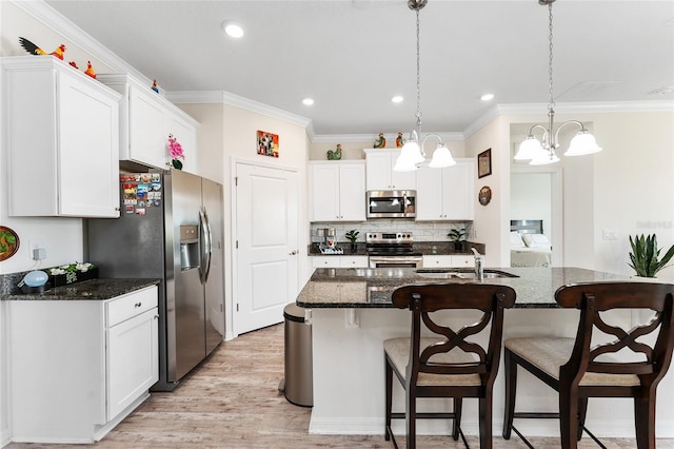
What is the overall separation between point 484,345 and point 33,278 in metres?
2.71

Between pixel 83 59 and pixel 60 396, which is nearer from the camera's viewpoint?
pixel 60 396

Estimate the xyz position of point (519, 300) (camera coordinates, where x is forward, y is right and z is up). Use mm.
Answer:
(1468, 879, -367)

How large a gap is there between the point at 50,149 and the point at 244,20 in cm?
150

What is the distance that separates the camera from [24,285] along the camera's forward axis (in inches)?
72.6

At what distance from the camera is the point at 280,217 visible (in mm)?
3961

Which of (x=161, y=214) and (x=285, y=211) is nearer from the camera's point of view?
(x=161, y=214)

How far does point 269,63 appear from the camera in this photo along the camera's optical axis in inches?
108

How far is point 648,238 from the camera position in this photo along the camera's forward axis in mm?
3422

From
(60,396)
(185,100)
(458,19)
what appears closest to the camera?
(60,396)

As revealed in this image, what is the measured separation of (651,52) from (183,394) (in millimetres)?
4757

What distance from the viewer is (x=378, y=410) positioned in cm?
185

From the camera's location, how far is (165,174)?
7.64 ft

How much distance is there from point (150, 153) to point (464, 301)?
8.84 feet

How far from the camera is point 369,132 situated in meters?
4.82

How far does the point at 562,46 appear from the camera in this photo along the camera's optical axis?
252 centimetres

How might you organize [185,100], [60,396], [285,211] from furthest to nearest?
[285,211] → [185,100] → [60,396]

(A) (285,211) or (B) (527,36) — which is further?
(A) (285,211)

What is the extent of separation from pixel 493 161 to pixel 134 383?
4276 millimetres

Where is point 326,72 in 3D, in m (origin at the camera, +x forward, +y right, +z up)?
(2.90, -0.10, 1.45)

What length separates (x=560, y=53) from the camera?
2.61 meters

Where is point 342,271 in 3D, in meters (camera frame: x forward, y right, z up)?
(2.37, 0.04, -0.36)

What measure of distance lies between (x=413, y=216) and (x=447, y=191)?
634 millimetres
